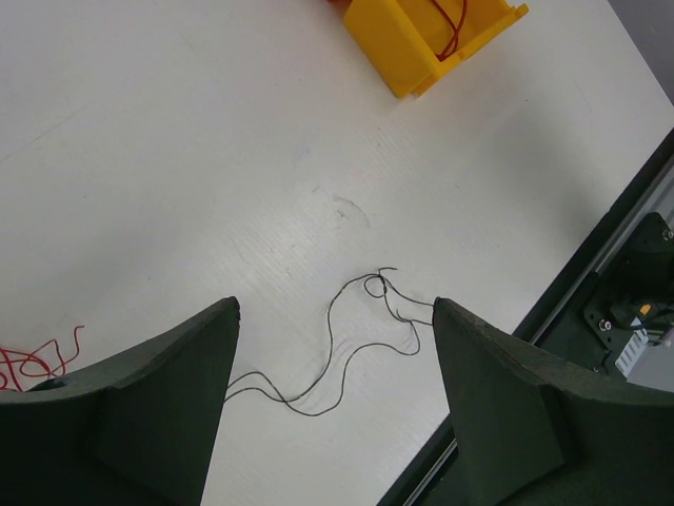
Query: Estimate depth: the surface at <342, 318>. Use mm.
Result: 403 mm
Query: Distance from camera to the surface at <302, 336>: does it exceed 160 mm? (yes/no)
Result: Yes
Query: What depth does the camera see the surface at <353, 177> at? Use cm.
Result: 41.6 cm
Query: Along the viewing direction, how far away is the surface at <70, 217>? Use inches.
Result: 13.0 in
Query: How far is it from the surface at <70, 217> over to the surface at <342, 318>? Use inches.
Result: 9.8 in
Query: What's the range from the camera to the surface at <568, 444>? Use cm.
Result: 6.2 cm
